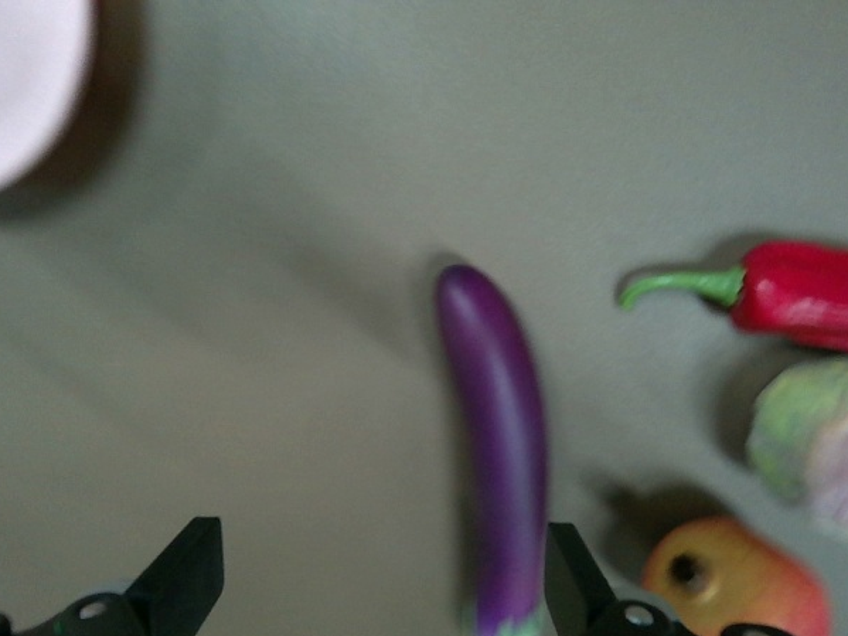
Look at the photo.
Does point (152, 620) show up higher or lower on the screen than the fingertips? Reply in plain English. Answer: Point (152, 620) is lower in the photo.
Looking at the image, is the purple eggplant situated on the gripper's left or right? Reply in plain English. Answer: In the photo, the purple eggplant is found to the right of the gripper.
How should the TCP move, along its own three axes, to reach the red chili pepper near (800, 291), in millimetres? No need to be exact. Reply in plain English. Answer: The fingertips will meet the red chili pepper near (800, 291) after a gripper-frame move of 165 millimeters right, 79 millimeters up and 63 millimeters forward.
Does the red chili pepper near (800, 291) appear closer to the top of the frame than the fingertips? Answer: Yep.
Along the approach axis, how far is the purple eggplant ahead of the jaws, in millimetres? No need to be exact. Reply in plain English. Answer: Looking down the gripper's axis, the fingertips are behind the purple eggplant by 81 millimeters.
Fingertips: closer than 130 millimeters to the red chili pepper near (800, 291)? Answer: Nope
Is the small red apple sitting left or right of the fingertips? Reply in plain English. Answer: With respect to the fingers, the small red apple is located on the right.
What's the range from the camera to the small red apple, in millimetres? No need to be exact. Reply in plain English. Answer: The depth of the small red apple is 238 millimeters.
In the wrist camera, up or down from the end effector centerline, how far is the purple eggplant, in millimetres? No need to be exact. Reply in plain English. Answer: From the hand camera's perspective, the purple eggplant is offset from the gripper centerline by 56 millimeters up.
